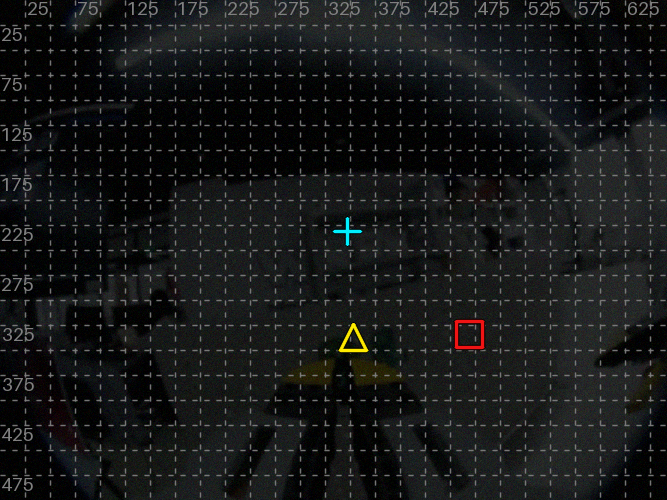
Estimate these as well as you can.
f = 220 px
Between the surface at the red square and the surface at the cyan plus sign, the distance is 256.5 centimetres.
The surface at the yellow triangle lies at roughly 18.5 centimetres from the camera.
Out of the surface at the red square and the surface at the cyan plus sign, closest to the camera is the surface at the red square.
